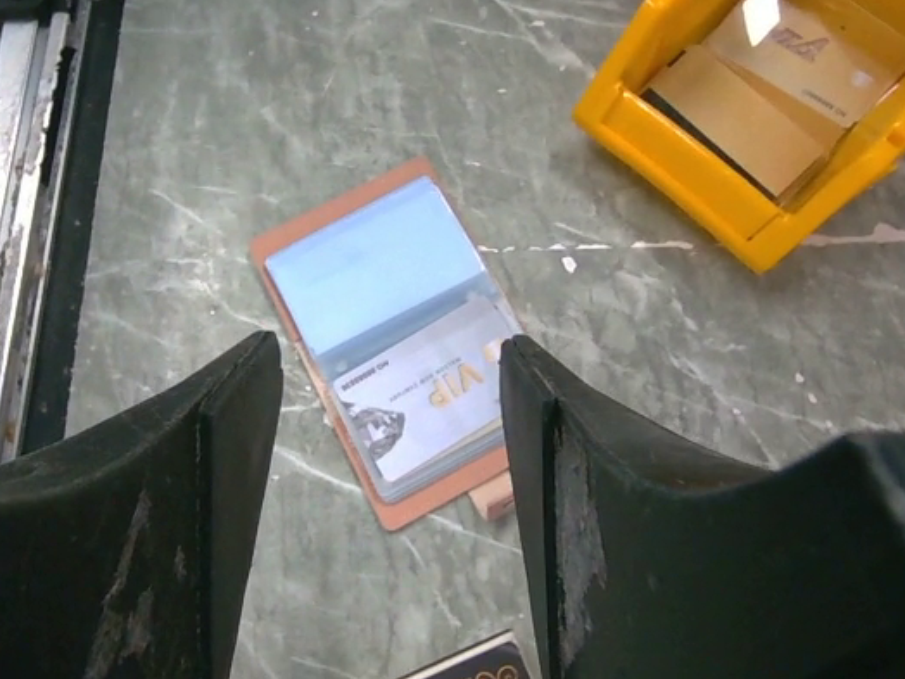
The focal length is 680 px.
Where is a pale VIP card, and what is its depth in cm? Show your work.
Location: (424, 398)
Opposite edges: (407, 337), (466, 439)
Size in pixels = √((466 − 407)² + (439 − 337)²) = 118 px
True size ≈ 5.5 cm
Distance from the camera = focal length × true size / size in pixels = 680 × 5.5 / 118 = 31.7 cm
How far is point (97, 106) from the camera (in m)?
0.394
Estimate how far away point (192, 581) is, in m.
0.093
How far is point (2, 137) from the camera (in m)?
0.385
